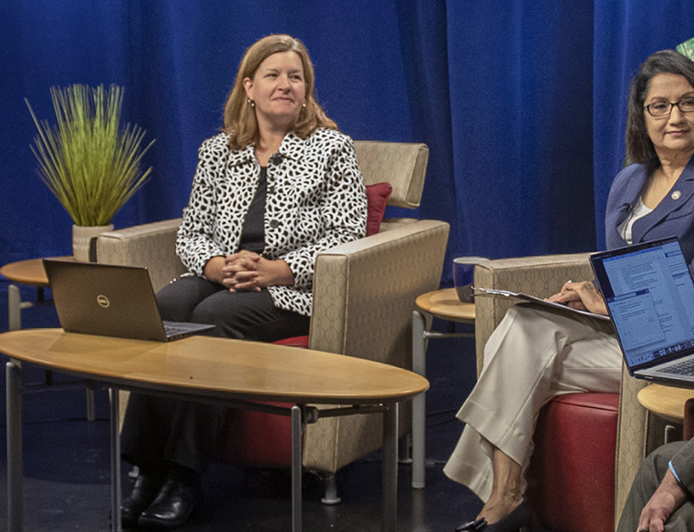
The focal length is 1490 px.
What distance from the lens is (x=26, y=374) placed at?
5.52 meters

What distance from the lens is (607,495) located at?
3164mm

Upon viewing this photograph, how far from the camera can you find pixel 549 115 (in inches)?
243

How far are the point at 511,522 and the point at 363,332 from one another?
0.75 m

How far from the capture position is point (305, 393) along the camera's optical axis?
2.94 m

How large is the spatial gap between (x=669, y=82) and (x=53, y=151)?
13.0ft

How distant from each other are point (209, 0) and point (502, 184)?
5.08ft

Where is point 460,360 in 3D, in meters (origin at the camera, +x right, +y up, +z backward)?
(0.43, -0.35, -5.65)

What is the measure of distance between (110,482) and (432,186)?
291cm

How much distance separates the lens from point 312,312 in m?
3.81

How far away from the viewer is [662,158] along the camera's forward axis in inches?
142

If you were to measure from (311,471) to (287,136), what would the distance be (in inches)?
38.2

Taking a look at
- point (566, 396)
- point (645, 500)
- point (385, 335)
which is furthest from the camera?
point (385, 335)

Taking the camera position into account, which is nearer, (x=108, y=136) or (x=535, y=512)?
(x=535, y=512)

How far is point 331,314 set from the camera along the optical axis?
3.77 m

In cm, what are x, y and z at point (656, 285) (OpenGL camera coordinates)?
(60, -4, -290)

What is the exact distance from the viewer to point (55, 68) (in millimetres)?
6886

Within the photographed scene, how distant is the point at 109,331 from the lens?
348 centimetres

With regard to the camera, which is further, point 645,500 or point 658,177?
point 658,177

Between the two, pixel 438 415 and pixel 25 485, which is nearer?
pixel 25 485

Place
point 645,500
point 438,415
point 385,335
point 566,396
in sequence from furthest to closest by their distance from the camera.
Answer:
1. point 438,415
2. point 385,335
3. point 566,396
4. point 645,500

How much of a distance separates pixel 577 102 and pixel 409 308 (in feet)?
7.49

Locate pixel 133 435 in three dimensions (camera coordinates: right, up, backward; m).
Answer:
(-0.52, -0.42, -3.68)
